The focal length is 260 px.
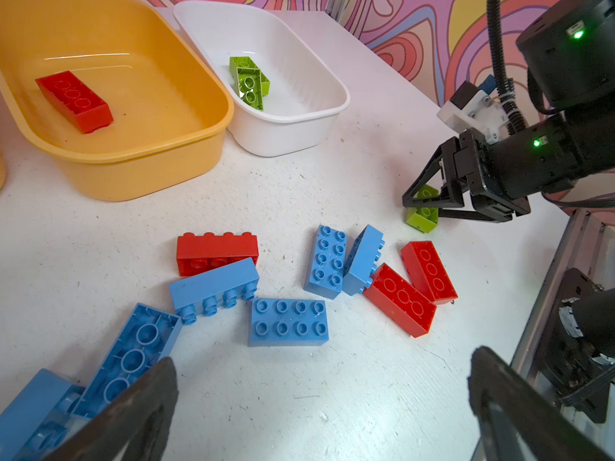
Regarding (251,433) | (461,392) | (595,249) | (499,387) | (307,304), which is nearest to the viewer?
(499,387)

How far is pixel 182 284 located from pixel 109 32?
1.095ft

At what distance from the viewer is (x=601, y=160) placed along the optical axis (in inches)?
8.07

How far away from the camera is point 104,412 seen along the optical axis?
63 mm

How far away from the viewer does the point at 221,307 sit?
8.58 inches

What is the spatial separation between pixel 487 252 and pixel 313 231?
0.253 m

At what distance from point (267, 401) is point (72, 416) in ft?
0.379

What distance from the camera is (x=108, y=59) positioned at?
12.66 inches

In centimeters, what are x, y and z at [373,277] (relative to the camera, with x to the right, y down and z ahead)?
(6.4, 4.3, 25.6)

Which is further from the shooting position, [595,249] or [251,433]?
[595,249]

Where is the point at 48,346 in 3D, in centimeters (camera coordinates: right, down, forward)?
(-17.5, 7.3, 17.1)

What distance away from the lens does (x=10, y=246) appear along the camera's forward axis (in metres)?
0.193

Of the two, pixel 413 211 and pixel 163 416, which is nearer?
pixel 163 416

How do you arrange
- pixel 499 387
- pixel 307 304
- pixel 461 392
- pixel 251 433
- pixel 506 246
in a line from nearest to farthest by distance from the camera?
pixel 499 387
pixel 251 433
pixel 307 304
pixel 461 392
pixel 506 246

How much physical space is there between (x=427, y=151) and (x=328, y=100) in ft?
0.665

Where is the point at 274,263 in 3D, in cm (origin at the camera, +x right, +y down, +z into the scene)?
(-3.3, 3.0, 25.3)

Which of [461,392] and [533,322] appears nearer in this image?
[461,392]

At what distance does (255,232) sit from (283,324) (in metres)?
0.097

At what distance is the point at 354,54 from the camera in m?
0.580

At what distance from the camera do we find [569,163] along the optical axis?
21.7 centimetres

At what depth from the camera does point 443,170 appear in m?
0.294

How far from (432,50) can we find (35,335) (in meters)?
0.778

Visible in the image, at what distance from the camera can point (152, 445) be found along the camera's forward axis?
0.253ft
